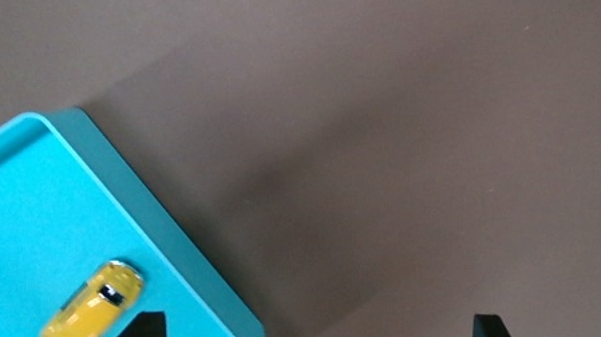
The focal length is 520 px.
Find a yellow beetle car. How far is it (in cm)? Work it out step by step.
Position in the image: (99, 302)
Edge pixels: (75, 292), (110, 325)
Apparent size = √((110 − 75)² + (325 − 292)²) = 48 px
Actual size ≈ 4.6 cm
Depth = focal length × actual size ÷ apparent size = 520 × 4.6 ÷ 48 = 49.8 cm
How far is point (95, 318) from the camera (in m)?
0.483
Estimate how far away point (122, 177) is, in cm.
45.7
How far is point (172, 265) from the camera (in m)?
0.425
